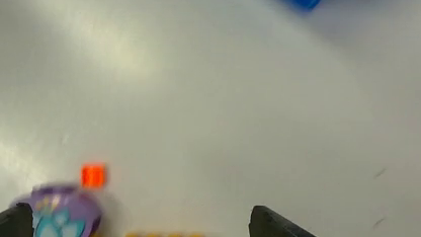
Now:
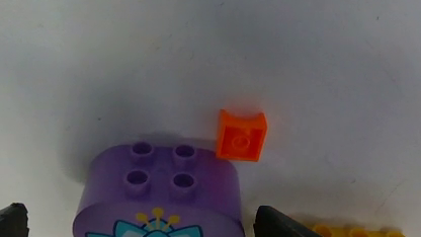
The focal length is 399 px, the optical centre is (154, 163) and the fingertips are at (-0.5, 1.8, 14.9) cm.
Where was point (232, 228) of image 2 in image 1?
[84, 209]
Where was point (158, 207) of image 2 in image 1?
[47, 198]
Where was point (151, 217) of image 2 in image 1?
[43, 203]
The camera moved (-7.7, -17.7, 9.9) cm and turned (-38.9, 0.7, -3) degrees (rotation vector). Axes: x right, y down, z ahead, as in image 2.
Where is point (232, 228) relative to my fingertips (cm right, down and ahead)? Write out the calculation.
Same point in image 1: (84, 209)
Lens distortion: small
Corrected for the turn = (84, 209) rotated by (38.9, -0.7, 3) degrees = (71, -95)
Disparity in y = -95 - 228 = -323 px
Pixels from centre = -95 - 163 = -258 px
Depth = (focal length * move down - pixels from centre * move ahead) / disparity = (399 * (-17.7) - (-258) * 9.9) / (-323) = (-7062.3 - (-2554.2)) / (-323) = -4508.1 / (-323) = 14.0 cm
Right of the camera = (x - centre x) * depth / focal length = (232 - 154) * 14.0 / 399 = 2.7 cm
Down from the camera = (y - centre y) * depth / focal length = (228 - 163) * 14.0 / 399 = 2.3 cm
Offset = (right, down, depth) - fingertips = (2.7, 2.3, 14.0) - (-0.5, 1.8, 14.9) = (3.2, 0.5, -0.9) cm
If I closed now, would that point be between the fingertips? maybe
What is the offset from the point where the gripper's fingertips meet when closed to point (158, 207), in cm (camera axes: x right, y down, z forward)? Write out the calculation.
Same point in image 1: (47, 198)
Lens distortion: small
Corrected for the turn = (47, 198) rotated by (38.9, -0.7, 3) degrees = (25, -113)
Disparity in y = -113 - 207 = -320 px
Pixels from centre = -113 - 163 = -276 px
Depth = (focal length * move down - pixels from centre * move ahead) / disparity = (399 * (-17.7) - (-276) * 9.9) / (-320) = (-7062.3 - (-2732.4)) / (-320) = -4329.9 / (-320) = 13.5 cm
Right of the camera = (x - centre x) * depth / focal length = (158 - 154) * 13.5 / 399 = 0.1 cm
Down from the camera = (y - centre y) * depth / focal length = (207 - 163) * 13.5 / 399 = 1.5 cm
Offset = (right, down, depth) - fingertips = (0.1, 1.5, 13.5) - (-0.5, 1.8, 14.9) = (0.6, -0.3, -1.4) cm
If I closed now, would that point be between the fingertips? maybe
